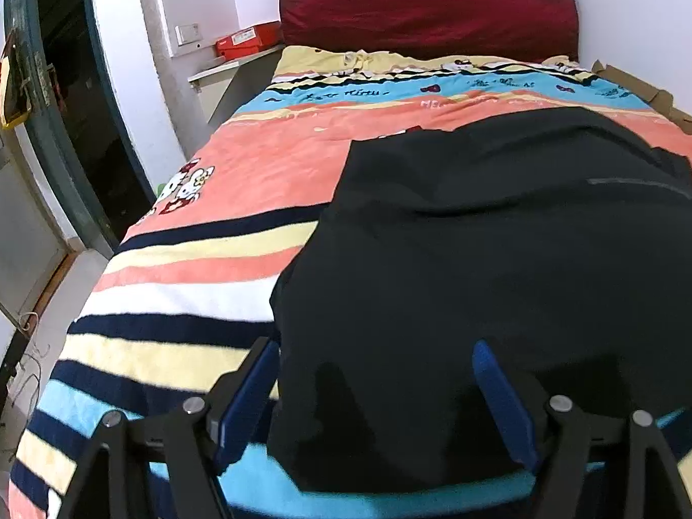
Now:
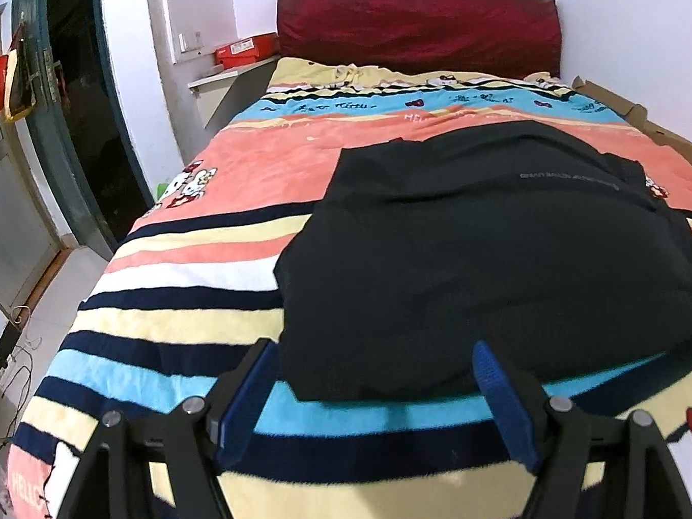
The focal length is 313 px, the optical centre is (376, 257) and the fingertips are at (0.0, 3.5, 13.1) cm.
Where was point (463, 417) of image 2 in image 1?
[486, 499]
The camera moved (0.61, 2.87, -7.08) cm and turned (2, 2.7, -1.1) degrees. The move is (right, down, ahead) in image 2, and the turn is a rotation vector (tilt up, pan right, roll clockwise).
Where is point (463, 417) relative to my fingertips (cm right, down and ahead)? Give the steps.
Same point in image 1: (486, 499)
Lens distortion: too large to triangulate
Depth by eye ≈ 20.7 cm
Right of the camera ≈ 6.6 cm
Down from the camera ≈ 12.1 cm
Offset = (right, down, depth) - fingertips = (6.6, 12.1, 20.7) - (0.0, 3.5, 13.1) = (6.6, 8.6, 7.6) cm
Between the fingers? no
